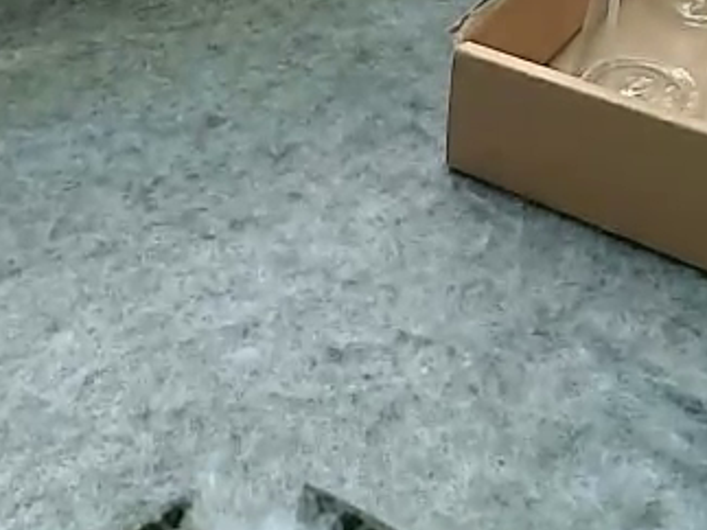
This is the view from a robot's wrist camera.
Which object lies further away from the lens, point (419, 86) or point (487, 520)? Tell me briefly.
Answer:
Probably point (419, 86).
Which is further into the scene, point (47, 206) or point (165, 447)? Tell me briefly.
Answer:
Point (47, 206) is more distant.
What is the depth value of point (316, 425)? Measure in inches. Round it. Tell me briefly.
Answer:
Roughly 9 inches from the viewpoint.
